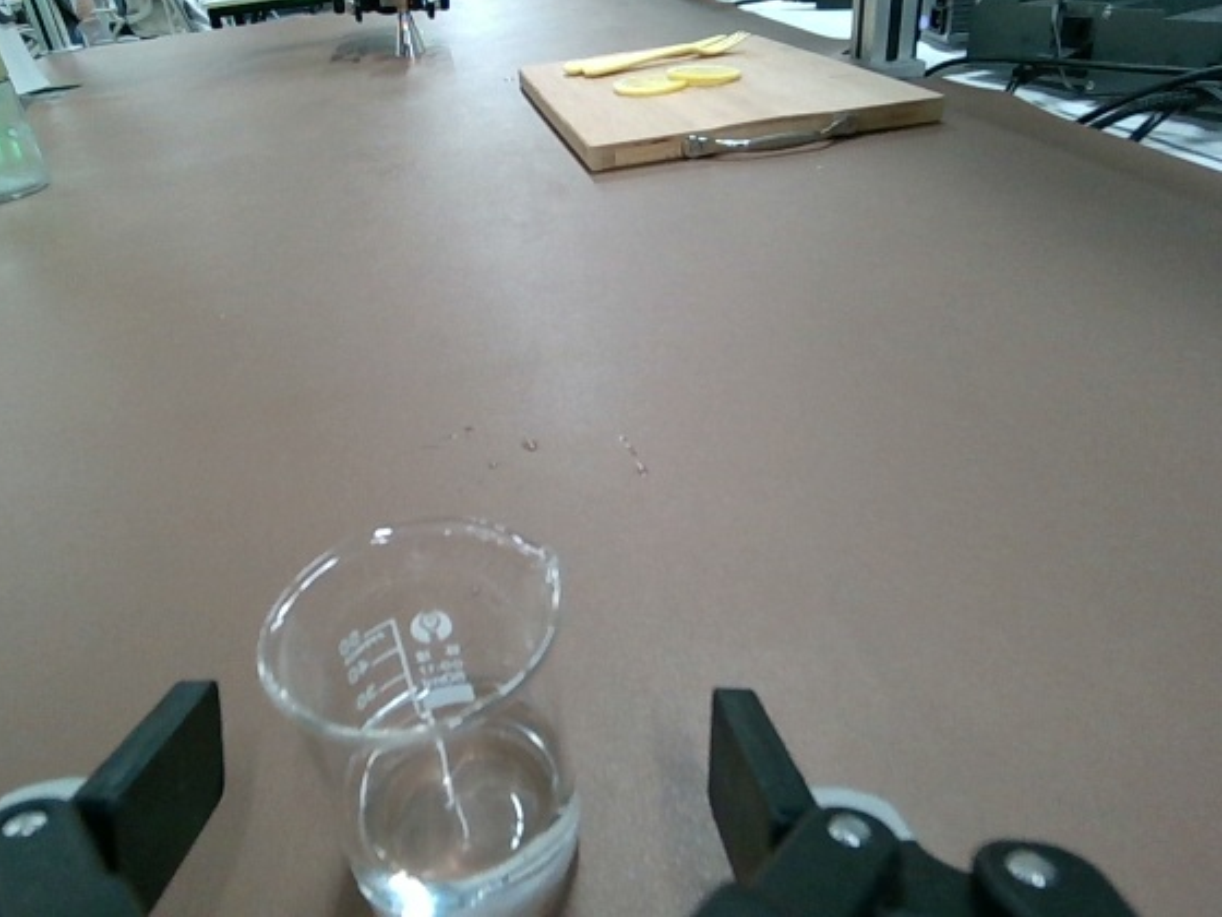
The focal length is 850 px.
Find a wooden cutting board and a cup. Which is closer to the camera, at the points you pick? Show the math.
Wooden cutting board: pixel (793, 88), depth ≈ 61.0 cm
Cup: pixel (404, 649), depth ≈ 18.9 cm
Compare the depths: 18.9 < 61.0
Closer to the camera: cup
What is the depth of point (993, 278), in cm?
34.3
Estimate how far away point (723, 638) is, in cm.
19.7
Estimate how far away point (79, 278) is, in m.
0.471
